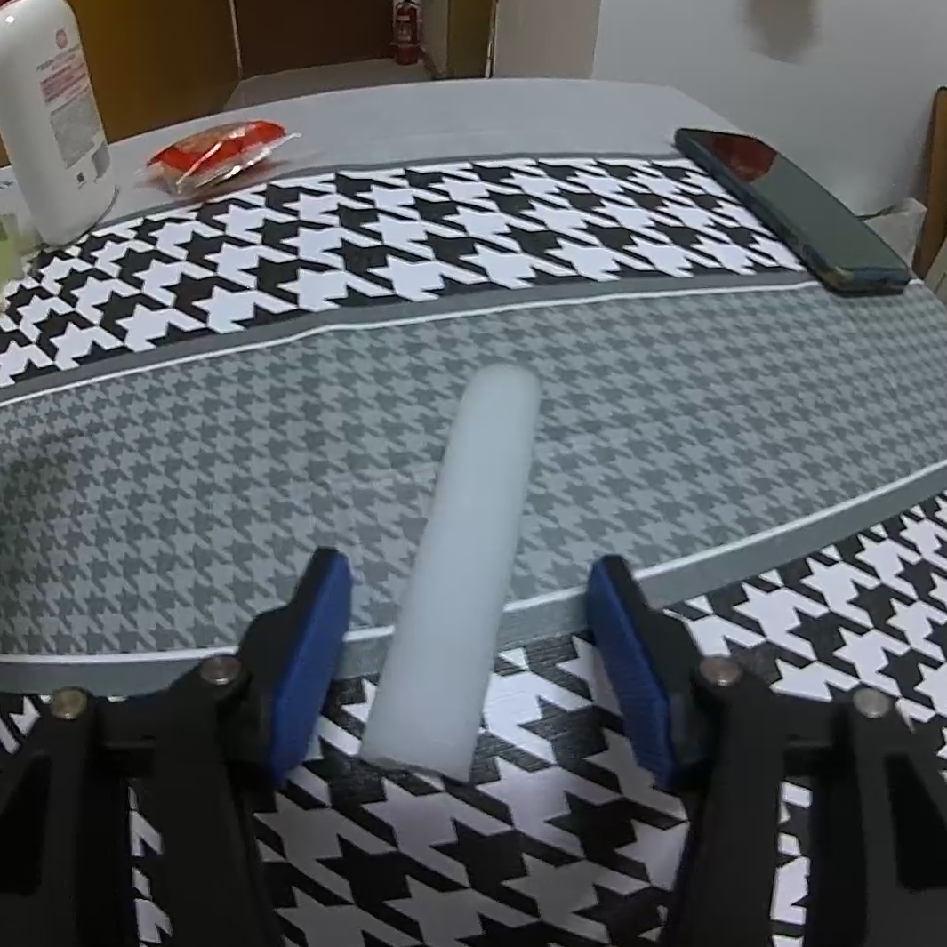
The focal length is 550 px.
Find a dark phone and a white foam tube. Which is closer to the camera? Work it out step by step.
Dark phone: pixel (830, 239), depth ≈ 22.3 cm
White foam tube: pixel (425, 713), depth ≈ 9.9 cm
Comparison: 9.9 < 22.3
Answer: white foam tube
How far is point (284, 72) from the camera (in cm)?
289.7
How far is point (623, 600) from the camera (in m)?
0.096
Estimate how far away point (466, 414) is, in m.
0.147
